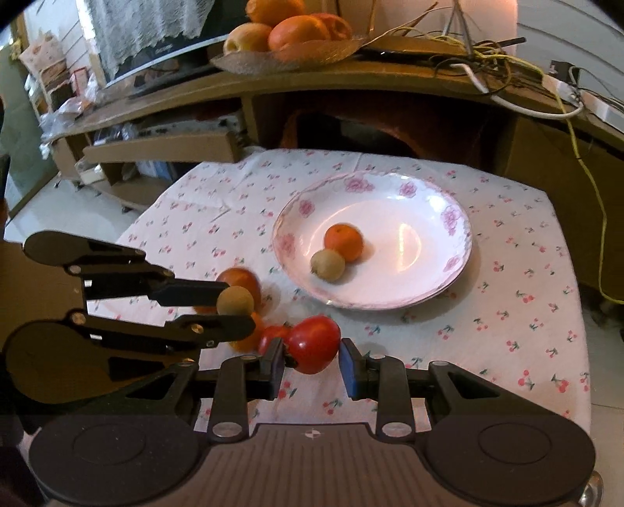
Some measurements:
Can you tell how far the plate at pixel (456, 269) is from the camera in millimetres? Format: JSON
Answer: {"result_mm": 208}
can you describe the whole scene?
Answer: a table covered with a white cloth with small red flowers holds a flower-patterned plate with an orange item and a pale greenish-brown one on it, and more round produce sits next to it near a black gripper. behind it is a wooden desk with a bowl of fruit, a screen partly covered by lacy fabric, and a tangle of cables.
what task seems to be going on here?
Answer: it looks like the gripper is picking up round produce, probably to put it on the plate.
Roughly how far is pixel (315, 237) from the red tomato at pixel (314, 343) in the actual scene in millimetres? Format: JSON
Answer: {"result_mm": 172}
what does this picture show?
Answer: a black gripper is at a small table with a floral cloth, where some round fruits or vegetables sit beside and on a white plate with pink flowers.
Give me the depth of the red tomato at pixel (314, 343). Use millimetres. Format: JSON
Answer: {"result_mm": 135}
